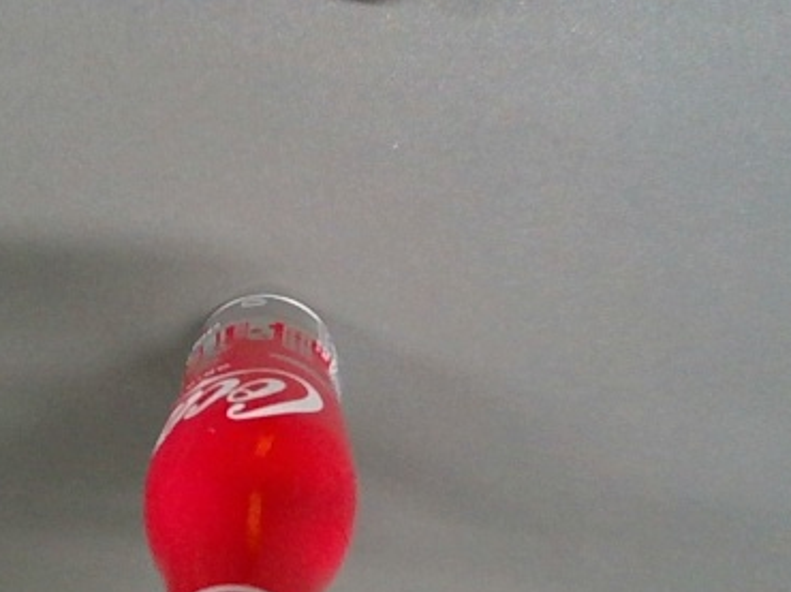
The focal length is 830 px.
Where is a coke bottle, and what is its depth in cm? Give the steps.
Pixel: (251, 492)
Edge pixels: (150, 546), (347, 546)
Size in pixels = 347 - 150 = 197 px
Actual size ≈ 4.1 cm
Depth = focal length * actual size / size in pixels = 830 * 4.1 / 197 = 17.3 cm
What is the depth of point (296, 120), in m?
0.267
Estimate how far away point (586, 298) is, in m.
0.288
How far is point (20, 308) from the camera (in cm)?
28.5
